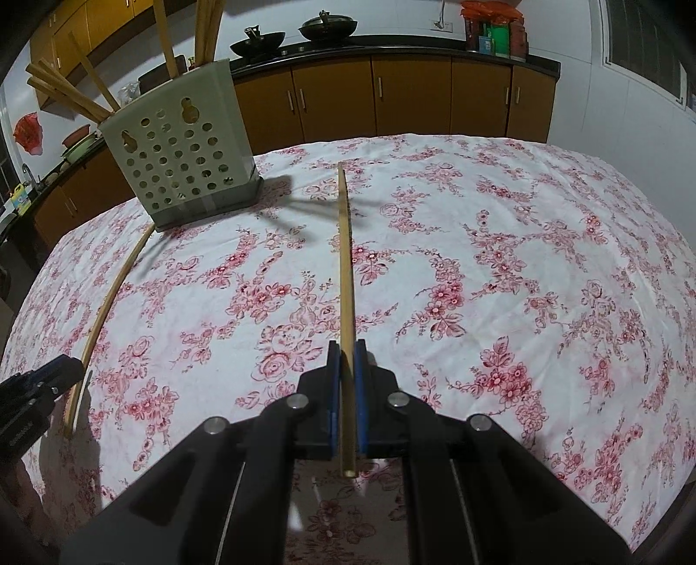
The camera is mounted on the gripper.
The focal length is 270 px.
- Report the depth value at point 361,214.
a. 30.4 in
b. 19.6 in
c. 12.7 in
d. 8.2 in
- d
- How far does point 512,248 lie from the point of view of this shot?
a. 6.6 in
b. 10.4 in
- a
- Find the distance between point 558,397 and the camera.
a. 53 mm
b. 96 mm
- b
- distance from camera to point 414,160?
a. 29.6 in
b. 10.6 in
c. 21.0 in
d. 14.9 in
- b
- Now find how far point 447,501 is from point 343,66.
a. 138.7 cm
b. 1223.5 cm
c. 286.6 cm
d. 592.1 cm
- a
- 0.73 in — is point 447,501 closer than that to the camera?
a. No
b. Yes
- a
